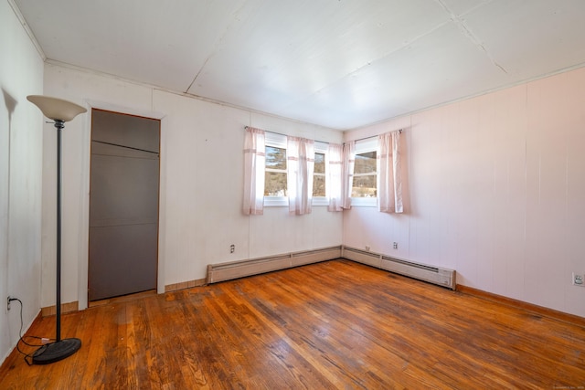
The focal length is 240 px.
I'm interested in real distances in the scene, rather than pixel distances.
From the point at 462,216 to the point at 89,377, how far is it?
4065mm

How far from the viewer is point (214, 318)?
7.84 feet

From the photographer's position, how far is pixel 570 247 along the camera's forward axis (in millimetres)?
2416

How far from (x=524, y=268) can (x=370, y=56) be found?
9.44 ft

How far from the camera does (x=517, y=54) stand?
2.21m

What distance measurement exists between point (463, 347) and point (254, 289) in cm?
226

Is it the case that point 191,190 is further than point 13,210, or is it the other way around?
point 191,190

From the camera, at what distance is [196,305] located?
2.68 metres

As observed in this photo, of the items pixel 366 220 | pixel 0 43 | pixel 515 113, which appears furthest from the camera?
pixel 366 220

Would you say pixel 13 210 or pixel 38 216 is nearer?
pixel 13 210

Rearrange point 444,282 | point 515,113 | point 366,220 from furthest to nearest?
point 366,220
point 444,282
point 515,113

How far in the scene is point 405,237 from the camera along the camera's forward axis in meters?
3.82

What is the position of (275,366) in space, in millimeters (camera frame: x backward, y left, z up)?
(-1696, 120, -1222)

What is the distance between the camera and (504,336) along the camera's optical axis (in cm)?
211

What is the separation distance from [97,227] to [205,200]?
1.33 metres

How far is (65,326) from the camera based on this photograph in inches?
86.1

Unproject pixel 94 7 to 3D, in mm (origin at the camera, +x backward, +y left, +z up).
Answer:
(-1722, 1428, 1352)

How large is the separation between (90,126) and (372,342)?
3.53 meters

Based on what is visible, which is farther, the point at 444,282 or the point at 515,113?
the point at 444,282

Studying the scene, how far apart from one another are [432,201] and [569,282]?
154 cm

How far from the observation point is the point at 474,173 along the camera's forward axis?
3086 mm

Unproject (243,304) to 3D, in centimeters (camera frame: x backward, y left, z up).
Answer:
(-271, 55, -124)

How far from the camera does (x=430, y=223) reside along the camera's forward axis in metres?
3.54
